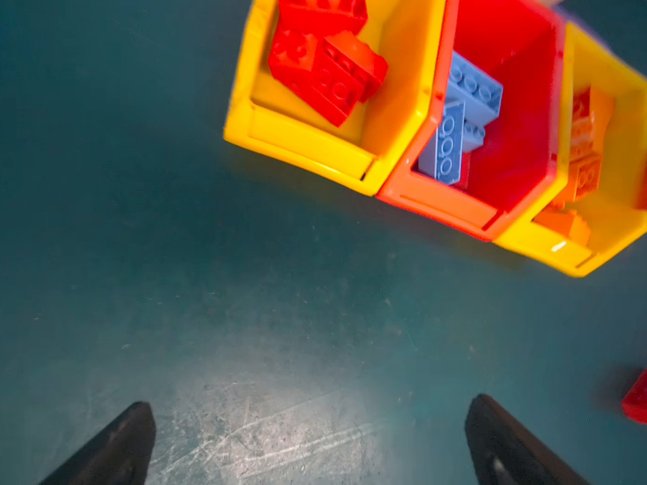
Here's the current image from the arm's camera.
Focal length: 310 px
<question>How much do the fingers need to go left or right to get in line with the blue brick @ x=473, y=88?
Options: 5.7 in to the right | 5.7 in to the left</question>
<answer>5.7 in to the right</answer>
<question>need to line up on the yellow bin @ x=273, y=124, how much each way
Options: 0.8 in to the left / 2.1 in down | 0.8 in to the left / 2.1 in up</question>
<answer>0.8 in to the left / 2.1 in up</answer>
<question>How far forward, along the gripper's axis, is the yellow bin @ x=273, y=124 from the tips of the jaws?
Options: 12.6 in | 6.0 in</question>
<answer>6.0 in</answer>
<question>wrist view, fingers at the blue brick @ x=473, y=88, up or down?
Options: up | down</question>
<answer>up</answer>
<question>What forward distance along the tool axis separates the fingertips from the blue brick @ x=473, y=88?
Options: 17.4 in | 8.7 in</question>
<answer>8.7 in</answer>
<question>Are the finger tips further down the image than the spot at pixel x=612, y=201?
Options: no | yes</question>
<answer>yes</answer>
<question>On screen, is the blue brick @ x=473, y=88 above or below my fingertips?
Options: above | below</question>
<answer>above</answer>
